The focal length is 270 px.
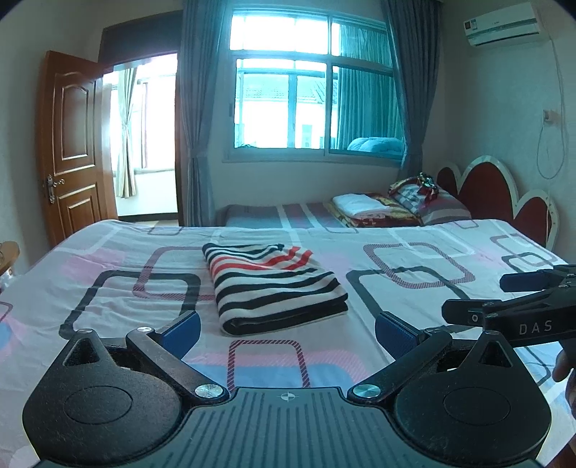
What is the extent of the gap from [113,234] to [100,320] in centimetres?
41.1

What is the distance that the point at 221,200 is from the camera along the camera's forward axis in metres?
2.15

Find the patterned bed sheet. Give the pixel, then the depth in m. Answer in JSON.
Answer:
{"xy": [108, 259], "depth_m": 0.579}

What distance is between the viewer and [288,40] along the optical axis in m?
1.79

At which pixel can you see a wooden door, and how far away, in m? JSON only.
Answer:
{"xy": [72, 144], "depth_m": 1.377}

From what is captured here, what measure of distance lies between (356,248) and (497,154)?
1.85 m

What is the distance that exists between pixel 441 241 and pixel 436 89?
7.014 feet

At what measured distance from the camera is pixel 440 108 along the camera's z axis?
2.08 metres

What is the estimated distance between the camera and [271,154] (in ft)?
7.00

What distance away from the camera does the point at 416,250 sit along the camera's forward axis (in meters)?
0.75

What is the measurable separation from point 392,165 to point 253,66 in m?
1.56

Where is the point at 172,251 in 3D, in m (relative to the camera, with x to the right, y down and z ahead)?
(-0.309, 0.008, 0.671)

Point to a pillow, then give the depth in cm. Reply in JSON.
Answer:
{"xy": [432, 202], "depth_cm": 174.5}

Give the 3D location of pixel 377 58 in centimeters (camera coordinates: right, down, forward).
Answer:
(83.4, -178.3, 194.6)

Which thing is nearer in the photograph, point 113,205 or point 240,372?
point 240,372

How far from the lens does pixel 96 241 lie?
64.0 cm

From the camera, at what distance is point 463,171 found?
199.6 centimetres

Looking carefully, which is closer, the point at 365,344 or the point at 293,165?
the point at 365,344

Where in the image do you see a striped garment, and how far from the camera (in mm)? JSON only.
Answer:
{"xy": [275, 284], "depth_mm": 506}

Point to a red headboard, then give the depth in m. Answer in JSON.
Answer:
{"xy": [497, 191], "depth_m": 1.580}

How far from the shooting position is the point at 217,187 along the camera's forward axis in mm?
2108

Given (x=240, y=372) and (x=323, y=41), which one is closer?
(x=240, y=372)
